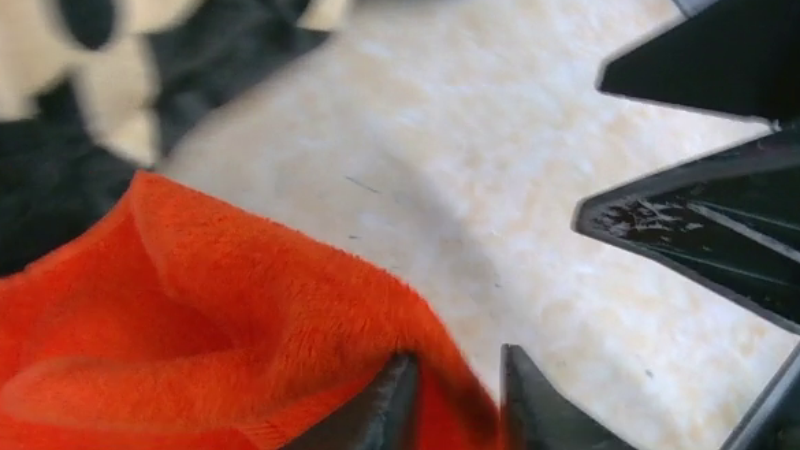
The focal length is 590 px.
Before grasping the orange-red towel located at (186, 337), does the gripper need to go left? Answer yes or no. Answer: Yes.
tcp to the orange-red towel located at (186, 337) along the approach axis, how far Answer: Approx. 2.1 cm.
